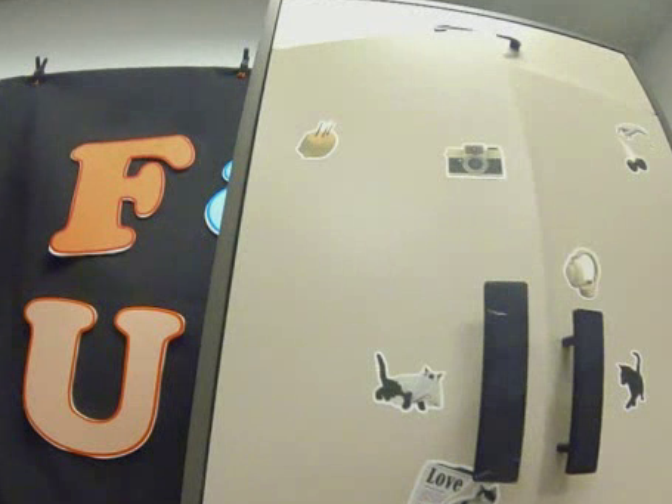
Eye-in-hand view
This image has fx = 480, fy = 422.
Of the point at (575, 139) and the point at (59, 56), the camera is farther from the point at (59, 56).
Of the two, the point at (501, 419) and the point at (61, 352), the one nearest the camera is the point at (501, 419).
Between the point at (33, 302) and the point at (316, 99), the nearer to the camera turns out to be the point at (316, 99).
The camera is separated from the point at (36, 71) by 102.3 centimeters.
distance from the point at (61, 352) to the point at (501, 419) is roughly 75.6 centimeters
